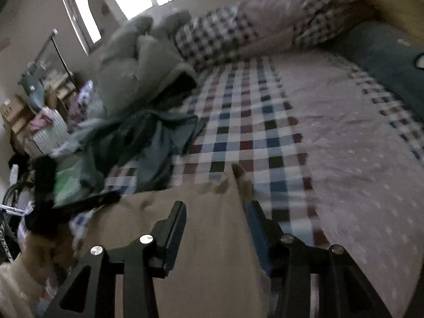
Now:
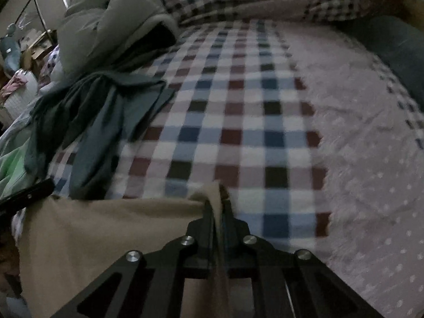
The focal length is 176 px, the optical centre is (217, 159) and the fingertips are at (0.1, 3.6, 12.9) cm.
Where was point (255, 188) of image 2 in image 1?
[263, 169]
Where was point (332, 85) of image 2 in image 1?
[310, 102]
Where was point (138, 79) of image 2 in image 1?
[177, 116]
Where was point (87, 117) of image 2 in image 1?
[141, 142]
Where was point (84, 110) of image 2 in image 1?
[140, 137]
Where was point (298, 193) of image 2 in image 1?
[290, 168]
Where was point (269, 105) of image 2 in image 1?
[268, 123]
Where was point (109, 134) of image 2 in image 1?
[166, 150]
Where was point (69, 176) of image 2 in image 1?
[131, 182]
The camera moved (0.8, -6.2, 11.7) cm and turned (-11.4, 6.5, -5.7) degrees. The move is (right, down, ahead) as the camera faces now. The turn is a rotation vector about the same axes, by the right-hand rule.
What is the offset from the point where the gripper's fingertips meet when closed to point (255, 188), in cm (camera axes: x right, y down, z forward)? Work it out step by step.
Match in image 1: (263, 169)
Lens distortion: small
With the camera's turn undone = (263, 169) rotated by (11.4, -6.5, 5.7) degrees = (243, 137)
Shift in y = 137 - 188 = -51 px
Pixels from centre = 137 - 159 = -22 px
Depth = (focal length × move down - pixels from centre × move ahead) / shift = (176 × (-6.2) - (-22) × 11.7) / (-51) = (-1091.2 - (-257.4)) / (-51) = -833.8 / (-51) = 16.3 cm
Right of the camera = (x - centre x) × depth / focal length = (255 - 217) × 16.3 / 176 = 3.5 cm
Down from the camera = (y - centre y) × depth / focal length = (188 - 159) × 16.3 / 176 = 2.7 cm
From the fingertips = (right, down, depth) - fingertips = (3.5, 2.7, 16.3) - (0.1, 3.6, 12.9) = (3.4, -0.9, 3.4) cm
Would the fingertips close on that exact spot? no
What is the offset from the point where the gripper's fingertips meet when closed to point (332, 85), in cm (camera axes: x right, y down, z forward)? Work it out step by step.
Match in image 1: (310, 102)
Lens distortion: too large to triangulate
Estimated depth ≈ 22.3 cm
Right of the camera ≈ 18.7 cm
Down from the camera ≈ -12.1 cm
From the fingertips = (right, down, depth) - fingertips = (18.7, -12.1, 22.3) - (0.1, 3.6, 12.9) = (18.6, -15.7, 9.4) cm
Would the fingertips close on that exact spot? no
